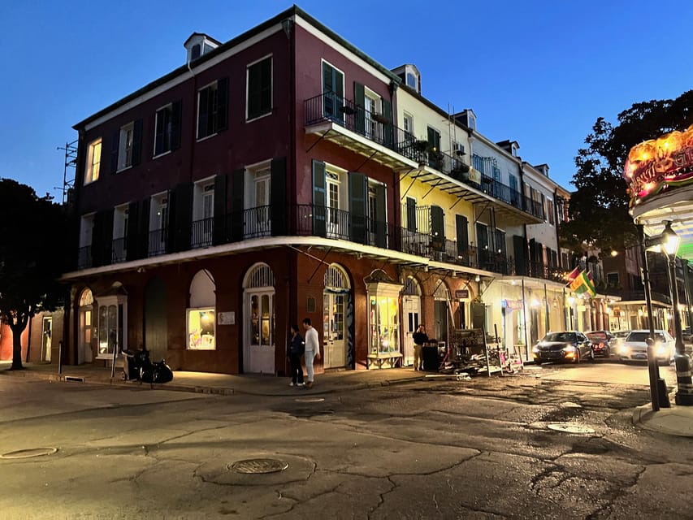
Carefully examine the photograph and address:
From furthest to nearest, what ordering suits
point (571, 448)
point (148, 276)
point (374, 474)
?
point (148, 276) → point (571, 448) → point (374, 474)

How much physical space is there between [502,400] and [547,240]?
86.0 ft

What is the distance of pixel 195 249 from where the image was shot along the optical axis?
56.7 feet

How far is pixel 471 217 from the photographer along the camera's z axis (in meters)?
25.8

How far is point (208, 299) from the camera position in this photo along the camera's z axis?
59.2ft

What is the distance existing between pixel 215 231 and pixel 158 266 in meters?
3.40

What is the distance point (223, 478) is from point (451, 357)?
12.7 meters

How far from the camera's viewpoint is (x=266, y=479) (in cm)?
524

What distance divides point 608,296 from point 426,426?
40095 millimetres

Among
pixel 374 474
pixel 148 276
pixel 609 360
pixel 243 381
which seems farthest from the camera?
pixel 609 360

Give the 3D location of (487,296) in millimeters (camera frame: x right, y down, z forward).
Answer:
(7008, 1803, 25938)

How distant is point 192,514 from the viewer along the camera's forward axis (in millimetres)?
4328

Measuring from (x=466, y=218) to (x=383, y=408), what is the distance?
54.7 ft

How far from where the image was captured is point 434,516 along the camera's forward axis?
14.0ft

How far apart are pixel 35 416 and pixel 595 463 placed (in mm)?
9325

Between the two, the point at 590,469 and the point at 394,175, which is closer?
the point at 590,469

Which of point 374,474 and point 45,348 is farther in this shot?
point 45,348

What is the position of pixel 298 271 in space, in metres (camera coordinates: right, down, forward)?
(-1.44, 0.35, 15.61)

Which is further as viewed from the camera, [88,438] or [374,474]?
[88,438]

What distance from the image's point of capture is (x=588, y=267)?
42.2 m

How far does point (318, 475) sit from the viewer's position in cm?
537

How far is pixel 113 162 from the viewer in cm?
2280

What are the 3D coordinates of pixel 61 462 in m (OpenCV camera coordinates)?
(-3.32, 2.36, 6.05)
